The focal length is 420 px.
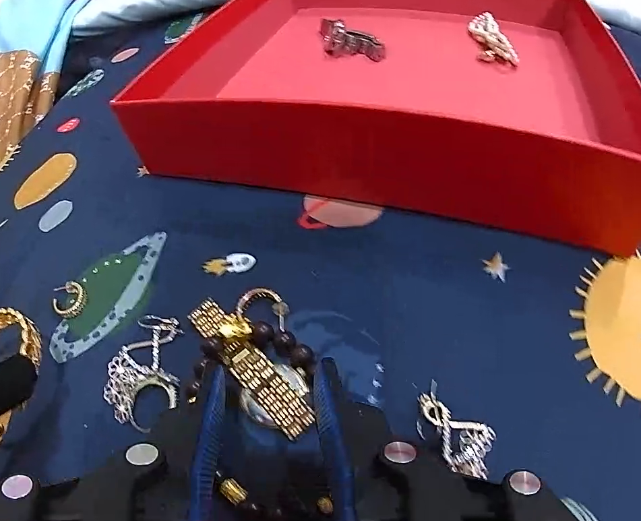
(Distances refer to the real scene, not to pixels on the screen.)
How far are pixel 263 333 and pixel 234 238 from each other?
5.1 cm

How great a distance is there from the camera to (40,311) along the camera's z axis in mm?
166

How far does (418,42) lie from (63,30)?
0.392 meters

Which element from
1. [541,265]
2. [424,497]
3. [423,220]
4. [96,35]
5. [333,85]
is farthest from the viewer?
[96,35]

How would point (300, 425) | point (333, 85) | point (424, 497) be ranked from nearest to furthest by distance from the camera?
1. point (424, 497)
2. point (300, 425)
3. point (333, 85)

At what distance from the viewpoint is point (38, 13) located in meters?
0.358

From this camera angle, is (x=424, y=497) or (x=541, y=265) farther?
(x=541, y=265)

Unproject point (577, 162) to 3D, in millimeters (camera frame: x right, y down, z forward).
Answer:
(87, -33, 119)

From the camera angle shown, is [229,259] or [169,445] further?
[229,259]

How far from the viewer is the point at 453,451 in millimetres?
115

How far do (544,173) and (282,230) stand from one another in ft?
0.349

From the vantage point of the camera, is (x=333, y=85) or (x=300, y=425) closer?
(x=300, y=425)

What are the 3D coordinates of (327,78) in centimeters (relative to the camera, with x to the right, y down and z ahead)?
(0.7, -11.4, 24.5)

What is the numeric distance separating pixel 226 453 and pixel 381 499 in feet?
0.236

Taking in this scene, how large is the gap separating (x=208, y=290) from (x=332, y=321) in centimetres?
5.2

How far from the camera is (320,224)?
0.174m

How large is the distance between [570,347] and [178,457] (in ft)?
0.428

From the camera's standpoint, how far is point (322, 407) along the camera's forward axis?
0.336 feet

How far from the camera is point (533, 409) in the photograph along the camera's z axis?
119 millimetres

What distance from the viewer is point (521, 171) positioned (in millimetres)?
132

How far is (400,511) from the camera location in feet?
0.215

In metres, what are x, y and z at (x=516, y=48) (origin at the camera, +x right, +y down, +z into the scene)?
(0.146, -0.152, 0.250)

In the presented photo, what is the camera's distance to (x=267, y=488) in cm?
11.6
